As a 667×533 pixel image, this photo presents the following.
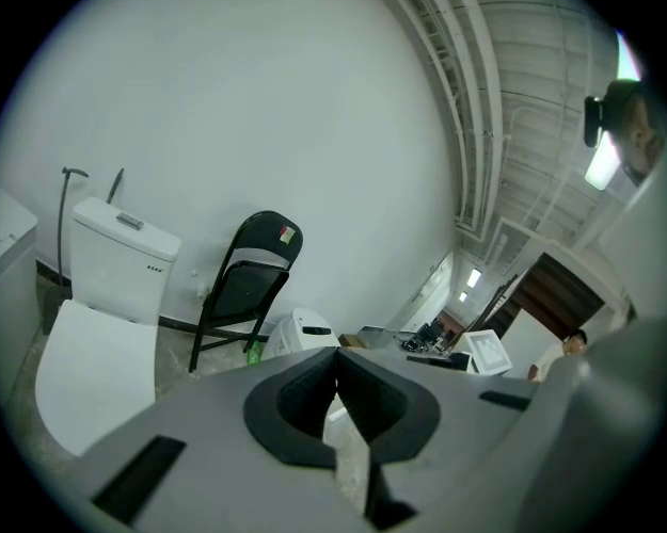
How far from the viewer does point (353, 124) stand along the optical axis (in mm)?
733

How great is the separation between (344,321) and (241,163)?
1777 millimetres

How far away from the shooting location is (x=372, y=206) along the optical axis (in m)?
1.149

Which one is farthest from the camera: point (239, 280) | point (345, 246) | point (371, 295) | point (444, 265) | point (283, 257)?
point (444, 265)

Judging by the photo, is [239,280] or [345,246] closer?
[239,280]

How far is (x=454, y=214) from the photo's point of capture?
2087 mm

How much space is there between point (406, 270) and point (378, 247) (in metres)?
0.852

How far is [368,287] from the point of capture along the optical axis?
1.735 meters

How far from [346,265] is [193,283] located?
3.557ft

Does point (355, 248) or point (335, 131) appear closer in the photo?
point (335, 131)

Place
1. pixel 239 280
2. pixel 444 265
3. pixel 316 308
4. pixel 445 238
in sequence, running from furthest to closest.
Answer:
pixel 444 265
pixel 445 238
pixel 316 308
pixel 239 280

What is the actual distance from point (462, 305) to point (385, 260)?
6.196 metres

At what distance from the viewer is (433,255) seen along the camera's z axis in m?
2.382

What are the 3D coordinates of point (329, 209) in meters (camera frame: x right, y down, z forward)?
(-0.027, -0.358, 0.975)

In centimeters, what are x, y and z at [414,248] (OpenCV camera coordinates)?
(101.1, -22.1, 187.8)

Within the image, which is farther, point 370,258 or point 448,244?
point 448,244

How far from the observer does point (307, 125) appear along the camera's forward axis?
24.93 inches

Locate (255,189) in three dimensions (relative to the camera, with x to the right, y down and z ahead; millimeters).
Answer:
(-374, -372, 687)

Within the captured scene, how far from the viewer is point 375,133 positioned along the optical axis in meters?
0.826

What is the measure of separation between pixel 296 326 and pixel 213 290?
51.8cm

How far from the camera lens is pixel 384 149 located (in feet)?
3.034

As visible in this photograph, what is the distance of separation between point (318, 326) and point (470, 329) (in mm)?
3703

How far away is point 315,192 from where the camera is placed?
863 mm
